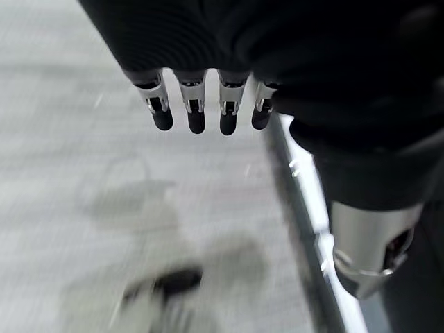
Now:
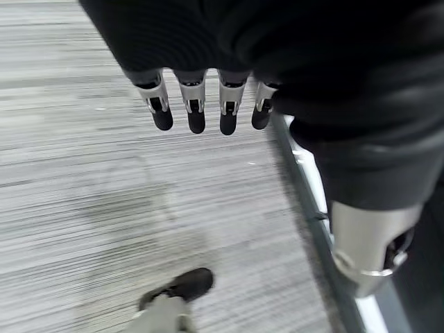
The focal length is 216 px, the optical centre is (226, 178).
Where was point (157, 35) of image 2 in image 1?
on the gripper
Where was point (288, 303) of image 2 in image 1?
[275, 315]
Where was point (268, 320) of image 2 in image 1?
[254, 331]
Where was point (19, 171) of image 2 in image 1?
[15, 157]
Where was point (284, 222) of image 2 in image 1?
[277, 233]
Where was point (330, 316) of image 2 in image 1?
[317, 331]
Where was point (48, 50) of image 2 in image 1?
[58, 41]
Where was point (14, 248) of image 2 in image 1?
[1, 235]
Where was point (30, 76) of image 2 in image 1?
[37, 65]
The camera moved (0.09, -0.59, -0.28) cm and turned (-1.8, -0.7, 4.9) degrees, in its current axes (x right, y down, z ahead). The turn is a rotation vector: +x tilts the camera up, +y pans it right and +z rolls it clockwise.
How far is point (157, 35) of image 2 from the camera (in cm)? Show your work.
Match in image 1: it moves with the camera, so can't triangulate
Estimated depth: about 6.0 cm
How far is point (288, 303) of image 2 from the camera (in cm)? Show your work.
Match in image 1: (275, 315)
Lens distortion: small
Without the rotation = (275, 315) rotated by (1.8, 0.7, -4.9) degrees = (288, 301)
Parallax in y = 301 - 303 = -2 px, too small to triangulate
Estimated depth: about 58.3 cm
